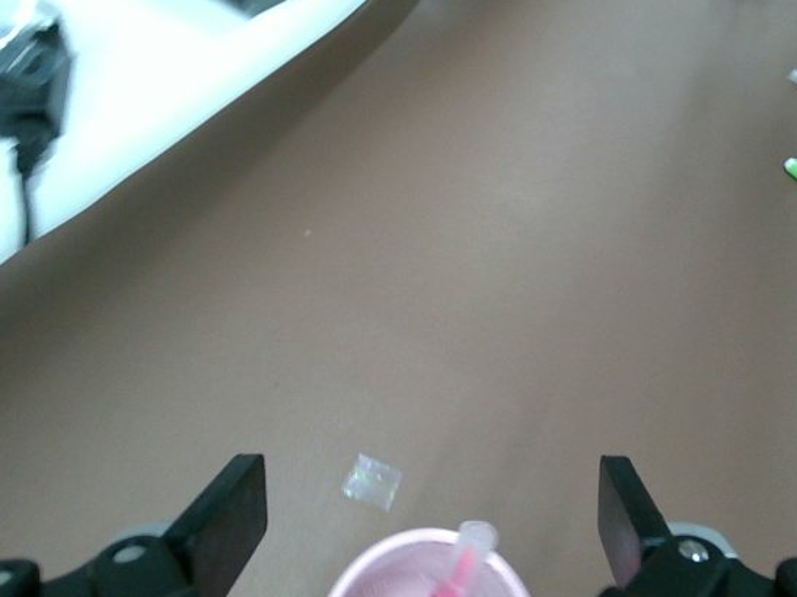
Give the horizontal offset in the image from the fingertips to the pink cup @ <410, 564>. (Unit: cm) Tell me briefly.
=> 1.8 cm left, approximately.
How far does the TCP still need to travel forward to reach the level of the pink cup @ <410, 564>? (Unit: cm) Tell me briefly.
=> 8.5 cm.
What vertical jog, in the gripper frame, puts the fingertips in line with the pink cup @ <410, 564>? (Unit: cm) Tell me briefly.
=> Roughly 8.8 cm down.
